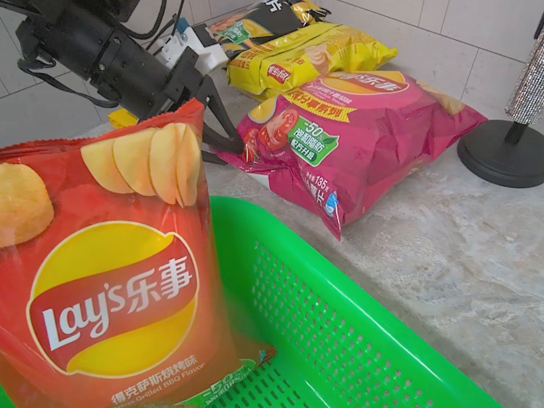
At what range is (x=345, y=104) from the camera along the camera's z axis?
371 millimetres

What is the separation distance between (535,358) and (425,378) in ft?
0.549

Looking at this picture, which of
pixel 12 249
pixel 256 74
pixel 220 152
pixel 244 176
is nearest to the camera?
pixel 12 249

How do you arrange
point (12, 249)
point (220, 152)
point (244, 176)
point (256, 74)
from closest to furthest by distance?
point (12, 249)
point (220, 152)
point (244, 176)
point (256, 74)

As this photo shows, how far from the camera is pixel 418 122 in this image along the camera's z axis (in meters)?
0.369

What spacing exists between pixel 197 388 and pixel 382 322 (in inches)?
4.63

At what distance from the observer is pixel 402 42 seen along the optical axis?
0.569m

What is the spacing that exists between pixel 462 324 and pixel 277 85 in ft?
1.137

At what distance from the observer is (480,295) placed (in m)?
0.318

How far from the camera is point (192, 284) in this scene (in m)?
0.203

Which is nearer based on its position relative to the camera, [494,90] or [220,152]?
[220,152]

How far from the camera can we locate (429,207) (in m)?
0.400

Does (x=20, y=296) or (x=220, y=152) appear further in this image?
(x=220, y=152)

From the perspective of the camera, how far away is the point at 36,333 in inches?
7.06

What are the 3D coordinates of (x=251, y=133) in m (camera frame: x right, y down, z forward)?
(-0.022, -0.072, 0.415)

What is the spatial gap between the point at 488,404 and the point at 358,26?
58.7 cm

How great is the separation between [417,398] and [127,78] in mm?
357

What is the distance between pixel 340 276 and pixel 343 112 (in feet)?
0.624

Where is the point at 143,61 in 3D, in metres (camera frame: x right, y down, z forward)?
(-0.125, -0.129, 0.377)

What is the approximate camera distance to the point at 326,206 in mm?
325

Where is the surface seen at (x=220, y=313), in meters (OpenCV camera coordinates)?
(-0.031, 0.062, 0.213)

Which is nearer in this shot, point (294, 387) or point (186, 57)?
point (294, 387)

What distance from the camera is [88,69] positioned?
1.190 feet
